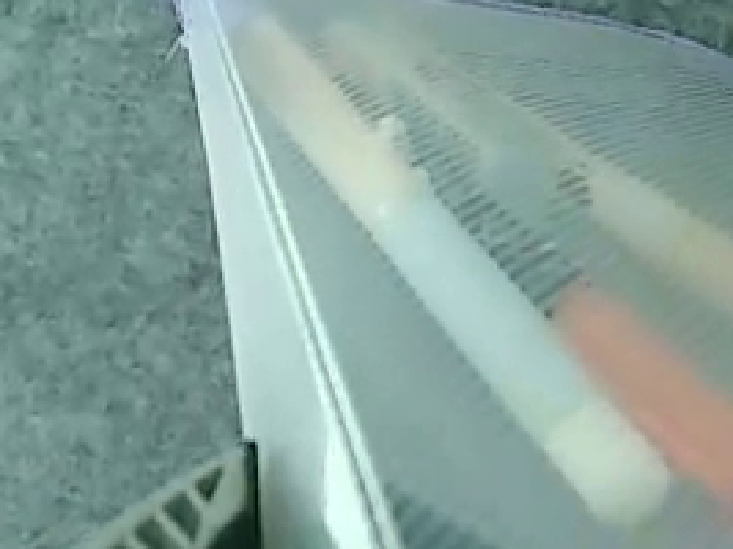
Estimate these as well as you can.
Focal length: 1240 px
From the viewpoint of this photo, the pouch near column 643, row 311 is 19.3cm away.
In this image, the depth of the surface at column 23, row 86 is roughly 25.3cm.
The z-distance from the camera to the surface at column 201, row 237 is 26.2cm.
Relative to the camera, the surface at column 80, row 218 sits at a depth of 25.7cm.
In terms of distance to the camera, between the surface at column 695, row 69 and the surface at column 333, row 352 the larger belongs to the surface at column 695, row 69.
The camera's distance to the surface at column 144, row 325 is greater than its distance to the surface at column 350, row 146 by 6.5cm.
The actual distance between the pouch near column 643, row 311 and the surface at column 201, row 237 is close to 10.5cm.
